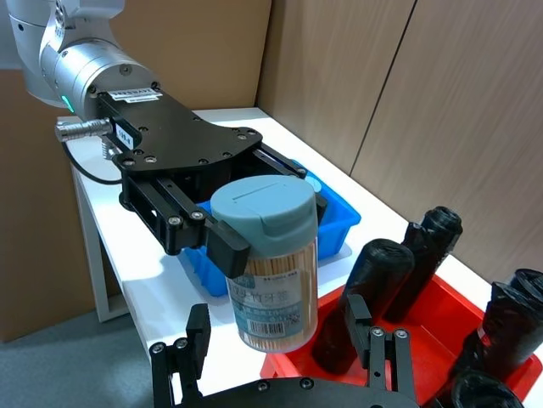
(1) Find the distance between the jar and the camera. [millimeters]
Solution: ~148mm.
